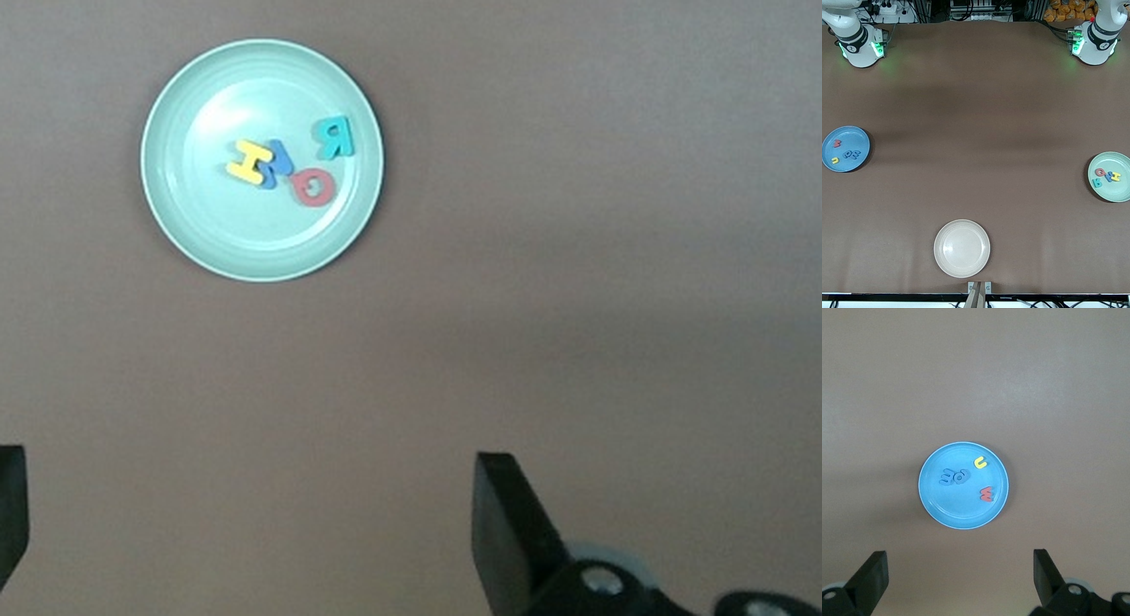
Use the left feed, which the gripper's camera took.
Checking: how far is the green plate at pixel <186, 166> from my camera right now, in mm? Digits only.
643
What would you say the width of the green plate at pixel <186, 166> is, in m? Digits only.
0.201
